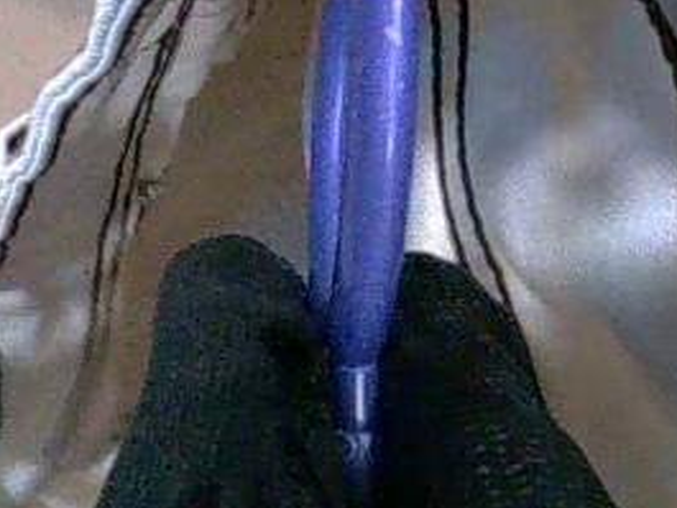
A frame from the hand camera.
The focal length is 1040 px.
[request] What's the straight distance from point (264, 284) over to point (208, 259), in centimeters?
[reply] My estimate is 0.7 centimeters.
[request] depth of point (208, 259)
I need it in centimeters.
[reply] Close to 8.4 centimeters.
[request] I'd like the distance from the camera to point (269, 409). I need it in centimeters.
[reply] About 6.6 centimeters.
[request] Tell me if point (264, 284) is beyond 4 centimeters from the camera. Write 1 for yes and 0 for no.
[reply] 1
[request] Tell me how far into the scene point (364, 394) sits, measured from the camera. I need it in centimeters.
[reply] Maybe 7.6 centimeters.
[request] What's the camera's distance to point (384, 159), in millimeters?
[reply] Estimated at 73 millimeters.
